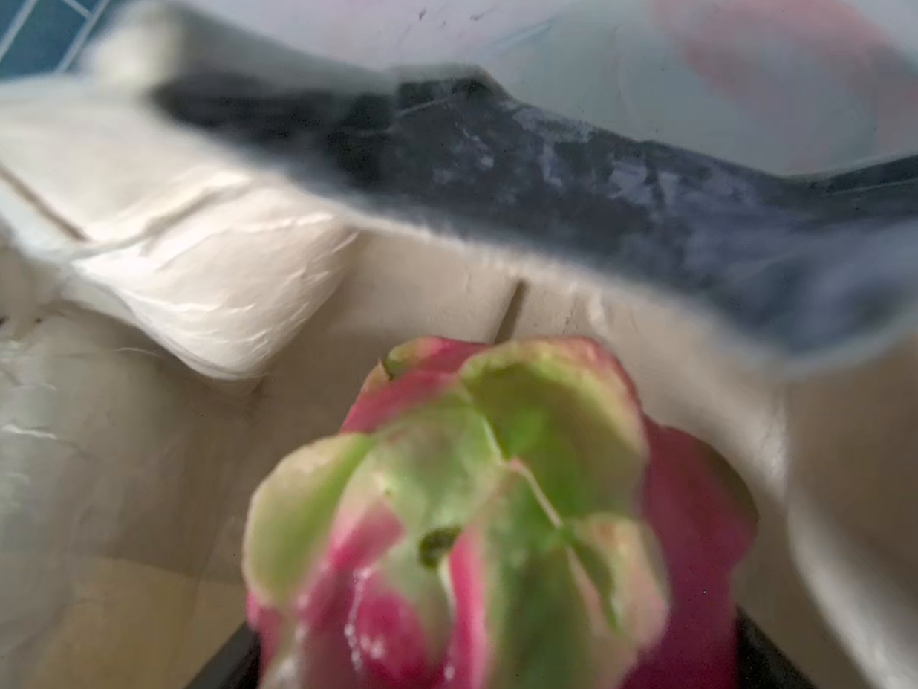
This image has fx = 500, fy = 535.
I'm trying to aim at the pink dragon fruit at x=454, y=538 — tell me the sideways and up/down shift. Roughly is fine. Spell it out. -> left zero centimetres, up four centimetres
